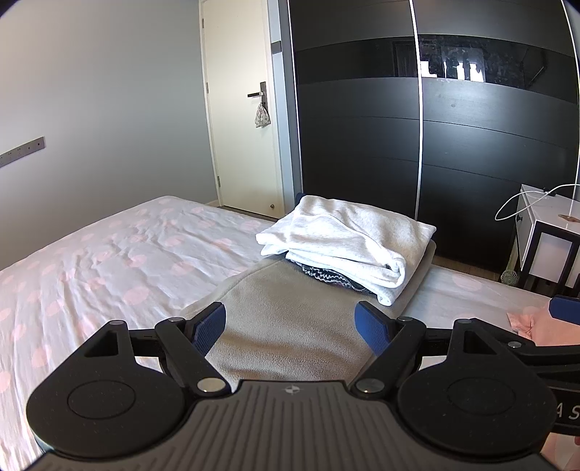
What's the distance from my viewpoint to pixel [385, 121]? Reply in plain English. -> The camera is separated from pixel [385, 121] by 1.30 m.
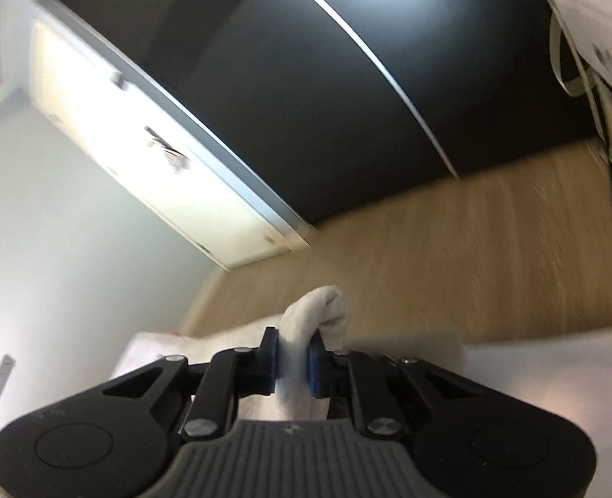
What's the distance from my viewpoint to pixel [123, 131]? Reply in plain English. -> The camera is separated from pixel [123, 131] by 1.48 m.
